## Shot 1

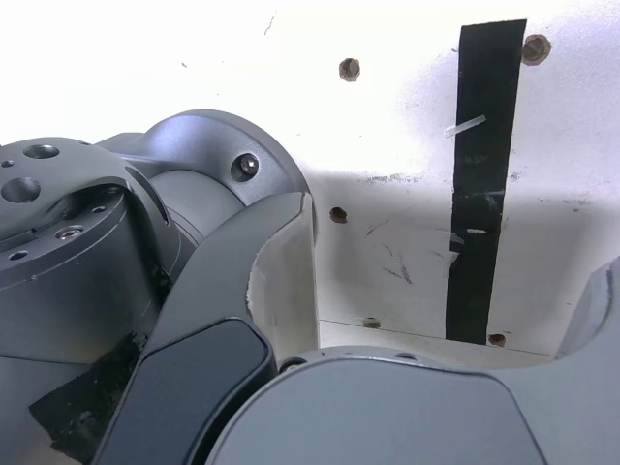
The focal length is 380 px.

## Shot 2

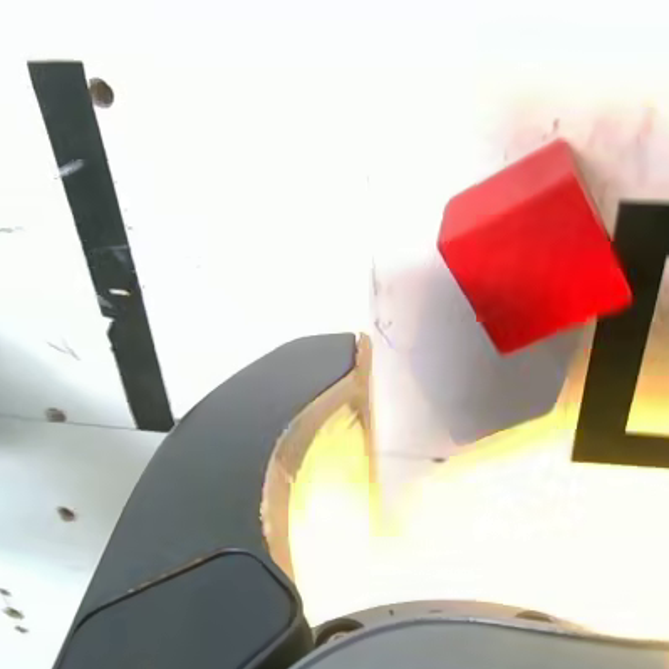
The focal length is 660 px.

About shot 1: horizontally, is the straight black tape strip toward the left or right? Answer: right
